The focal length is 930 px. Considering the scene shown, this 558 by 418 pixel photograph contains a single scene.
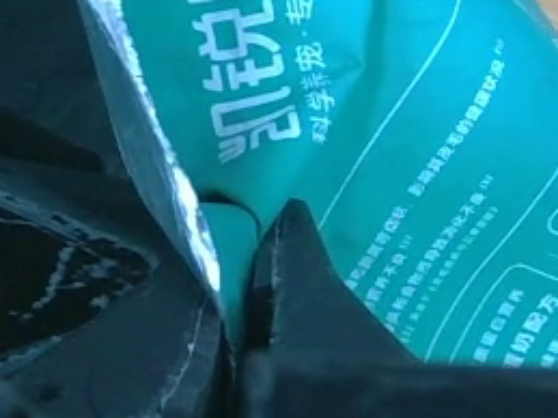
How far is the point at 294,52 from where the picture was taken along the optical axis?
5.52 inches

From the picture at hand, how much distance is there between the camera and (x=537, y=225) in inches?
6.74

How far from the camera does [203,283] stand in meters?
0.105

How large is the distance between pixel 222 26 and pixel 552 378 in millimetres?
107

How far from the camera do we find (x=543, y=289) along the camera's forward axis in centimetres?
17.5

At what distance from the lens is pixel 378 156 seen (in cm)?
15.4

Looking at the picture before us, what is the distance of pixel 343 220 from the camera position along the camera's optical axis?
0.154 metres

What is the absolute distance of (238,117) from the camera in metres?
0.137

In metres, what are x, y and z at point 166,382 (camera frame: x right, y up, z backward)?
(-0.009, -0.014, -0.079)

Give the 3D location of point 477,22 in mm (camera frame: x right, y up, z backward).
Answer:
(34, 32, -155)

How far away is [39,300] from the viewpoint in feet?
0.431

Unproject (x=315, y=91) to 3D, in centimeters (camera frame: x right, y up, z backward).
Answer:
(0.6, 1.8, -14.3)

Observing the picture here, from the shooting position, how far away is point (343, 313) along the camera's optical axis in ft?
0.315
